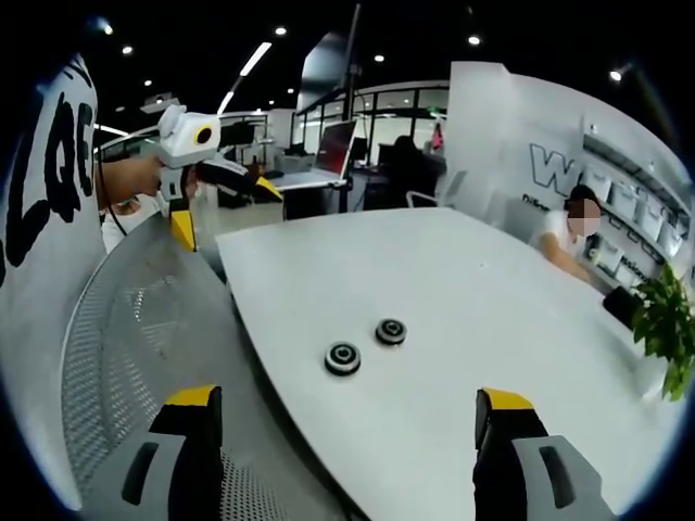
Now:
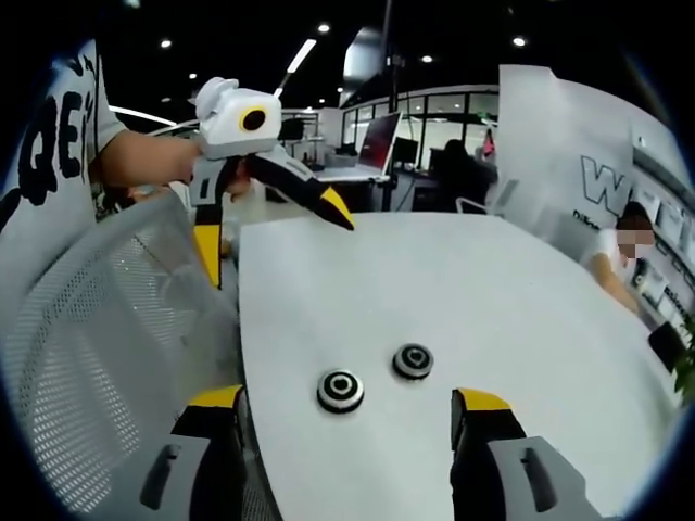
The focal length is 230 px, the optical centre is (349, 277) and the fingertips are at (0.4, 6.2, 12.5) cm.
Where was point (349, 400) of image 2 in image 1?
[351, 364]
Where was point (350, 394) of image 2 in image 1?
[350, 360]
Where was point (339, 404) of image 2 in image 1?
[344, 368]
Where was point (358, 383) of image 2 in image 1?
[356, 352]
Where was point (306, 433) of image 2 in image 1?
[323, 393]
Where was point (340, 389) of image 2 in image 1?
[343, 356]
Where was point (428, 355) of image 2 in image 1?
[402, 326]
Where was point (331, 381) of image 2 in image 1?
[336, 351]
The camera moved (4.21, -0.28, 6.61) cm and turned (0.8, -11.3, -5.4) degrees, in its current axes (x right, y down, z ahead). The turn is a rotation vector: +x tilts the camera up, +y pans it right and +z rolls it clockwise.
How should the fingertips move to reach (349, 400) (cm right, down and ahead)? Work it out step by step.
Match in image 1: (351, 364)
Lens distortion: small
With the camera's turn undone = (351, 364) rotated by (-0.8, 11.3, 5.4) degrees = (388, 371)
Parallax in x = 388 − 349 = 39 px
Pixels from centre = 388 − 349 = 39 px
Depth = (focal length × move right − pixels from centre × move ahead) / parallax = (230 × 4.21 − 39 × 6.61) / 39 = (968.3 − 257.79) / 39 = 710.51 / 39 = 18.2 cm
Right of the camera ≈ 0.1 cm
Down from the camera ≈ 10.8 cm
From the fingertips = (right, down, depth) − fingertips = (0.1, 10.8, 18.2) − (0.4, 6.2, 12.5) = (-0.3, 4.6, 5.7) cm
Would the fingertips close on that exact spot? no
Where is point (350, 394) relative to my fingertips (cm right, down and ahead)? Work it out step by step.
Match in image 1: (350, 360)
Lens distortion: small
With the camera's turn undone = (350, 360) rotated by (-0.8, 11.3, 5.4) degrees = (388, 367)
Parallax in x = 388 − 350 = 38 px
Pixels from centre = 388 − 349 = 39 px
Depth = (focal length × move right − pixels from centre × move ahead) / parallax = (230 × 4.21 − 39 × 6.61) / 38 = (968.3 − 257.79) / 38 = 710.51 / 38 = 18.7 cm
Right of the camera ≈ 0.1 cm
Down from the camera ≈ 10.5 cm
From the fingertips = (right, down, depth) − fingertips = (0.1, 10.5, 18.7) − (0.4, 6.2, 12.5) = (-0.3, 4.3, 6.2) cm
Would the fingertips close on that exact spot? no
